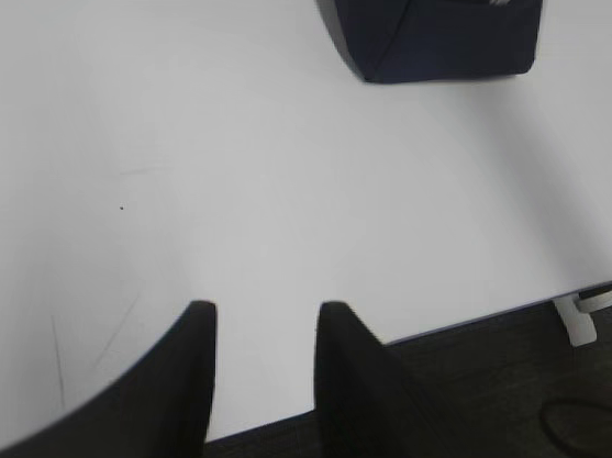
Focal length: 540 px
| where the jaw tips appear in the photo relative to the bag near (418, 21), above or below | below |
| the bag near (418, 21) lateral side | right |
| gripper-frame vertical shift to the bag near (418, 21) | 2.3 inches up |
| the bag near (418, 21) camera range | 14.8 inches |
